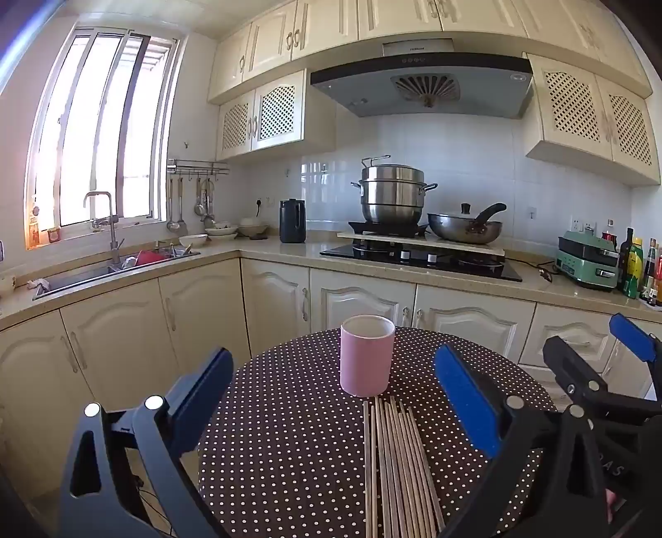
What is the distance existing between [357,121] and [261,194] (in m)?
0.872

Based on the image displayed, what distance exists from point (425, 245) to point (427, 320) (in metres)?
0.265

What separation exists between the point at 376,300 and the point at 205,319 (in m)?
0.736

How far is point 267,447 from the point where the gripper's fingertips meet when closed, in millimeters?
238

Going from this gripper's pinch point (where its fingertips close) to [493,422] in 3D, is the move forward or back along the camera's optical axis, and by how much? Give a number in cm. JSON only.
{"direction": "back", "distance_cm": 7.0}

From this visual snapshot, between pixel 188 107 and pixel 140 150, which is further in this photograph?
pixel 188 107

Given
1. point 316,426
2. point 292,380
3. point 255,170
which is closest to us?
point 316,426

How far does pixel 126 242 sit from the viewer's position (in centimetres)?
106.0

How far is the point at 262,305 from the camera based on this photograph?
116.7cm

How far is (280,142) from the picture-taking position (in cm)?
121.0

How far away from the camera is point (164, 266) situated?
81.3 centimetres

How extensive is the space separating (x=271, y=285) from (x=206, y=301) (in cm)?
30.4

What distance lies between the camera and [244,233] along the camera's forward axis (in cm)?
158.9

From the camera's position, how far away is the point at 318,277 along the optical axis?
962mm

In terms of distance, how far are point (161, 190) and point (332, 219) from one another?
3.604 feet

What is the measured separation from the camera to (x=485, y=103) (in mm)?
822

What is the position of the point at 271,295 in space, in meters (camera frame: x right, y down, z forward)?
(-0.277, 0.084, 1.119)

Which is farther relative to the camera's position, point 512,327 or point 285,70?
point 285,70

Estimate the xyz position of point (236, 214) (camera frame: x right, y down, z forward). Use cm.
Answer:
(-71.0, -45.2, 172.7)

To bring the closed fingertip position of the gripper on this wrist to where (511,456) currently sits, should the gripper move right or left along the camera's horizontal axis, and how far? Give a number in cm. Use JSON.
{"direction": "right", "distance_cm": 4.8}

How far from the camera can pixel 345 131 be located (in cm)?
134.1

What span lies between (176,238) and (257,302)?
27.13 inches

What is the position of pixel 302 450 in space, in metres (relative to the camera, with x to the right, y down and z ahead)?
(-0.039, 0.217, 0.263)

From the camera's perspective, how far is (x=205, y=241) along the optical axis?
1.413m

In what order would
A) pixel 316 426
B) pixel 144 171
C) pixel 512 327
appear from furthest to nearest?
pixel 144 171 > pixel 512 327 > pixel 316 426

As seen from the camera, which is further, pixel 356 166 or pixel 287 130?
pixel 356 166

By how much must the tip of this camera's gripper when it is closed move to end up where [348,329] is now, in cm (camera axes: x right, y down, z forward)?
(2.3, 4.7, 26.2)
